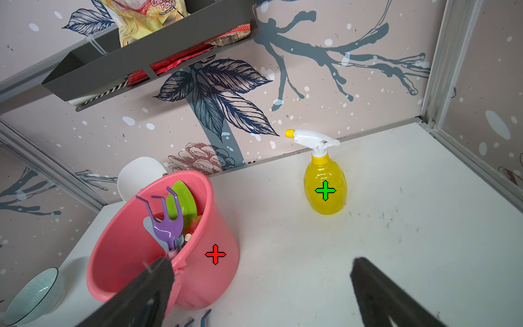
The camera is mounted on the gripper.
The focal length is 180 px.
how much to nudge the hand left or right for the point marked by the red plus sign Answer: Approximately 0.081 m left.
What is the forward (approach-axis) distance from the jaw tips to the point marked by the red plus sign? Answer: Around 0.145 m to go.
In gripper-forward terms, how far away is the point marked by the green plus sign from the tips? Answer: 0.237 m ahead.
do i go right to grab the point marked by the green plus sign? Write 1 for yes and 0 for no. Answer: 1
